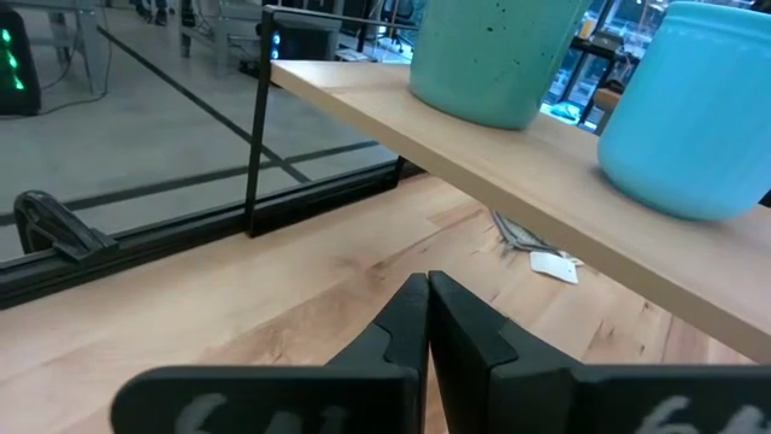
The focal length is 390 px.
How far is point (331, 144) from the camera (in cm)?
267.0
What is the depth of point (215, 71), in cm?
327.2
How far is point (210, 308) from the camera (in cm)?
26.6
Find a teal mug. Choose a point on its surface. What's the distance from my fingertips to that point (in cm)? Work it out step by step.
Where the fingertips would meet: at (425, 290), depth ~ 11.0 cm
Teal mug: at (494, 42), depth ~ 23.3 cm
Ahead = object depth - fingertip depth = 23.3 - 11.0 = 12.3 cm
Right of the fingertips ~ 5.3 cm
Down from the fingertips ~ -12.6 cm
Total distance = sqrt(ahead**2 + right**2 + down**2) = sqrt(12.3**2 + 5.3**2 + (-12.6)**2) = 18.4 cm
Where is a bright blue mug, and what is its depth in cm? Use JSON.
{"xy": [687, 136], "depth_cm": 18.7}
